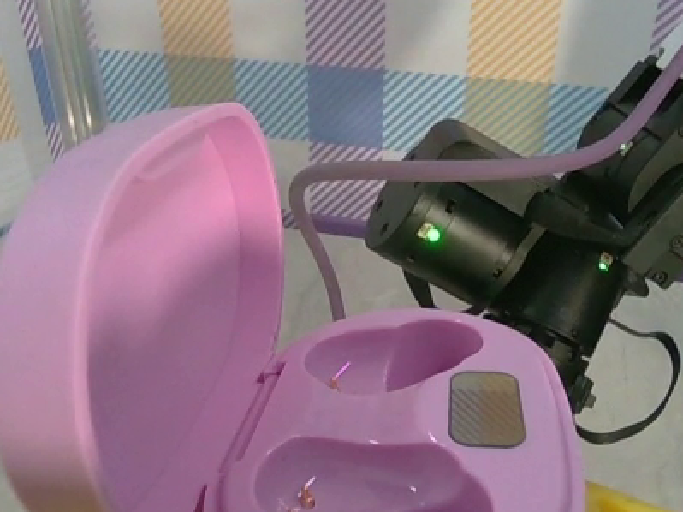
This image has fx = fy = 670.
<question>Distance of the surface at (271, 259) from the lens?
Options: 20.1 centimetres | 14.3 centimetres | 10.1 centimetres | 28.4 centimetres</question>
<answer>10.1 centimetres</answer>
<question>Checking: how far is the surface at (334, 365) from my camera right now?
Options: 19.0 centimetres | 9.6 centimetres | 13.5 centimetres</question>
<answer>9.6 centimetres</answer>
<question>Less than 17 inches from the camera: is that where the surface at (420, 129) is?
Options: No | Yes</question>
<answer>No</answer>
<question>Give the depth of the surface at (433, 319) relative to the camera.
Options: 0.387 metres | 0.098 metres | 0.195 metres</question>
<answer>0.098 metres</answer>
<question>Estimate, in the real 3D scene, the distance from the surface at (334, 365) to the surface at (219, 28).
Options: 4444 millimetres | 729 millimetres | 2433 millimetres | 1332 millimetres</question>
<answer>729 millimetres</answer>
